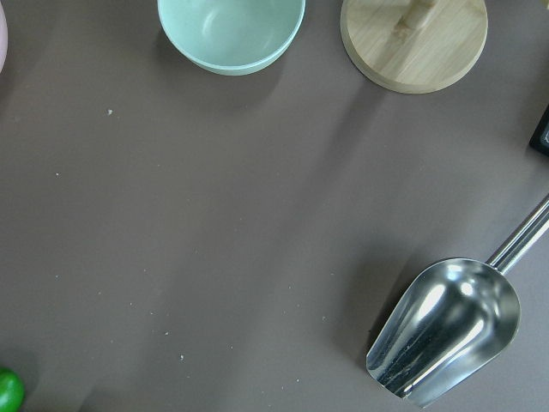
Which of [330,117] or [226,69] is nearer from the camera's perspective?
[226,69]

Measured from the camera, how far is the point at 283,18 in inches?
15.14

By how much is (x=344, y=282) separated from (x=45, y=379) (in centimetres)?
30.5

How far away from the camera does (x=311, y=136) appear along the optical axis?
0.405 m

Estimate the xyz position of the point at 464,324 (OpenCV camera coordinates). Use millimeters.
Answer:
(175, 111, 366)

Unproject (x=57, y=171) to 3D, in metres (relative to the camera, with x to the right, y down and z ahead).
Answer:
(-0.222, -0.034, 0.403)

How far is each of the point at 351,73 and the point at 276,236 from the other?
0.609 ft

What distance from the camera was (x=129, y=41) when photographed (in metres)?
0.416

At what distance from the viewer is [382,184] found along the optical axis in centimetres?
39.9

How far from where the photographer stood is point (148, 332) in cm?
38.6

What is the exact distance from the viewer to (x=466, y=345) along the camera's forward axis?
36.3 centimetres

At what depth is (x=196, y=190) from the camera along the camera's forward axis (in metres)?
0.400

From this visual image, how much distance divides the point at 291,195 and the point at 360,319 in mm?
139

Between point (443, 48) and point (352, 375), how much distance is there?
1.106ft

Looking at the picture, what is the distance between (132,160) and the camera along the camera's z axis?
1.323ft

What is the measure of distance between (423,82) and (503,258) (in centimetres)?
18.5

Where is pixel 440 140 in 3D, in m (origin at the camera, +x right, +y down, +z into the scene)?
(0.168, -0.065, 0.404)

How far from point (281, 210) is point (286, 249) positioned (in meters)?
0.039

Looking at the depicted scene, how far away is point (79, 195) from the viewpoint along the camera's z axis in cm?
40.0

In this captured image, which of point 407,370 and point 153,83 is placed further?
point 153,83
